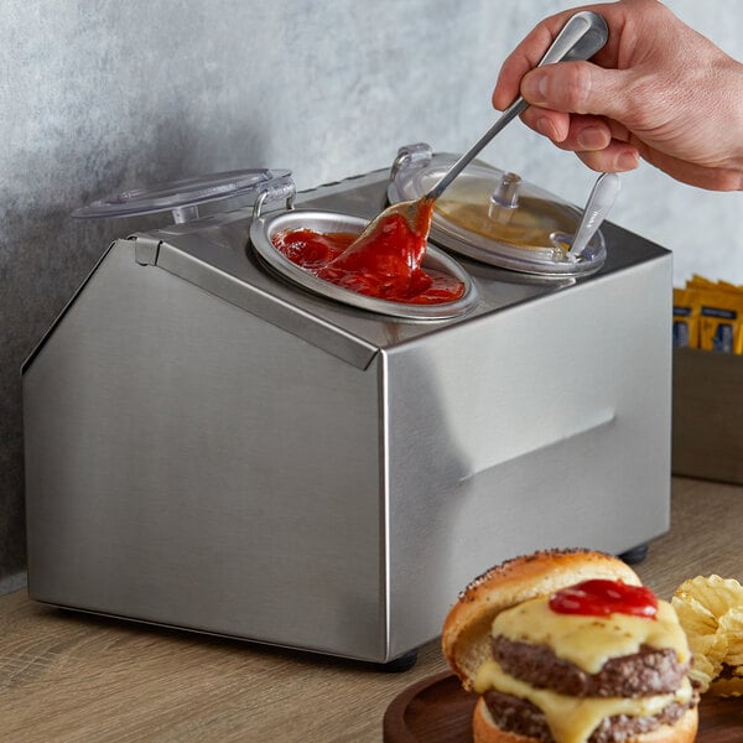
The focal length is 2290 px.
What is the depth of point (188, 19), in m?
1.356
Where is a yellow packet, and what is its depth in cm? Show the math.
Position in the image: (685, 318)
Opposite edges: (684, 289), (687, 347)
Span in pixels = sqrt((687 - 684)**2 + (347 - 289)**2) = 58 px
Physical span ~ 3.9 cm
Depth = focal length * physical span / span in pixels = 2290 * 3.9 / 58 = 154.0 cm
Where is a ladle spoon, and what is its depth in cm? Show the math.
Position in the image: (561, 48)
Opposite edges: (365, 242), (601, 16)
Span in pixels = sqrt((601 - 365)**2 + (242 - 16)**2) = 327 px
Physical span ~ 17.8 cm
Depth = focal length * physical span / span in pixels = 2290 * 17.8 / 327 = 124.7 cm
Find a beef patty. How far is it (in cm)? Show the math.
Position in the image: (586, 684)
Opposite edges: (494, 656), (682, 679)
Span in pixels = sqrt((682 - 494)**2 + (679 - 656)**2) = 189 px
Physical span ~ 8.0 cm
Depth = focal length * physical span / span in pixels = 2290 * 8.0 / 189 = 96.9 cm
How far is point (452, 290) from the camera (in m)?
1.214
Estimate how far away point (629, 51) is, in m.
1.271
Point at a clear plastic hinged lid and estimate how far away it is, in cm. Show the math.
Position in the image: (497, 216)
Opposite edges: (393, 166), (601, 265)
Span in pixels = sqrt((601 - 393)**2 + (265 - 166)**2) = 230 px
Physical span ~ 13.3 cm
Depth = focal length * physical span / span in pixels = 2290 * 13.3 / 230 = 132.4 cm
